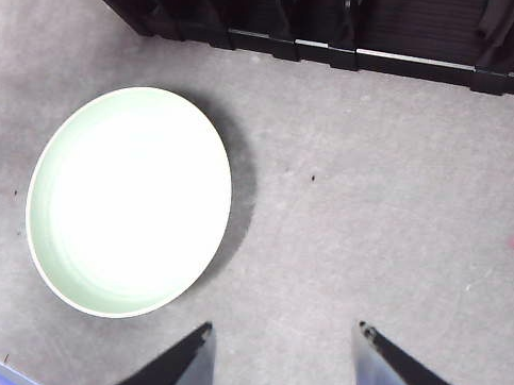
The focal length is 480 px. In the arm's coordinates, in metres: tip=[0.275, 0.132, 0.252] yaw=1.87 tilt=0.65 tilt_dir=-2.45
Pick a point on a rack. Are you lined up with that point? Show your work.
Rack: at (390, 31)
Where the gripper would land if lowered straight down: (376, 344)
Offset right in the image ≈ 0.020 m
Offset up in the image ≈ 0.244 m
Image right, in the arm's axes = (cos(yaw), sin(yaw)) = (cos(1.87), sin(1.87)) = (-0.295, 0.956)
Image up, in the arm's axes = (-sin(yaw), cos(yaw)) = (-0.956, -0.295)
Move = offset right × image right + offset up × image up = 0.020 × (-0.295, 0.956) + 0.244 × (-0.956, -0.295) = (-0.239, -0.053) m
Goal = tip + move = (0.275, 0.132) + (-0.239, -0.053) = (0.036, 0.079) m
Length of the move = √((-0.239)² + (-0.053)²) = 0.245 m
Lined up (within 0.02 m)? 0.245 ≥ 0.02, so no
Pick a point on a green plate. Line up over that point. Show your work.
Green plate: at (129, 201)
Where the gripper would land if lowered straight down: (376, 344)
Offset right in the image ≈ -0.219 m
Offset up in the image ≈ 0.127 m
Image right, in the arm's axes = (cos(yaw), sin(yaw)) = (cos(1.87), sin(1.87)) = (-0.295, 0.956)
Image up, in the arm's axes = (-sin(yaw), cos(yaw)) = (-0.956, -0.295)
Move = offset right × image right + offset up × image up = -0.219 × (-0.295, 0.956) + 0.127 × (-0.956, -0.295) = (-0.057, -0.247) m
Goal = tip + move = (0.275, 0.132) + (-0.057, -0.247) = (0.218, -0.115) m
Length of the move = √((-0.057)² + (-0.247)²) = 0.253 m
Lined up before the move (within 0.02 m)? 0.253 ≥ 0.02, so no
